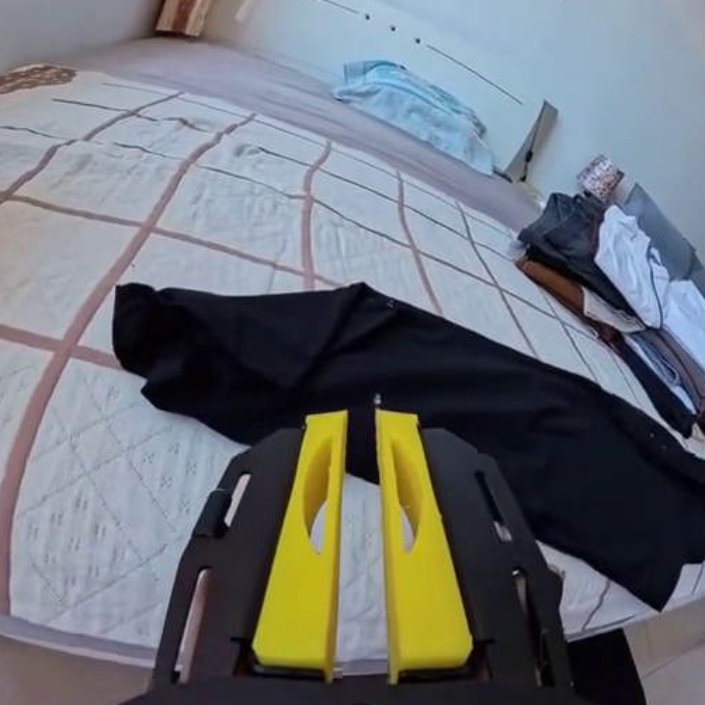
range to the spot at pixel [163, 316]: 250 millimetres
range to the spot at pixel [379, 264]: 524 millimetres
range to the spot at pixel [534, 452]: 383 millimetres
range to the spot at pixel [422, 473]: 93 millimetres
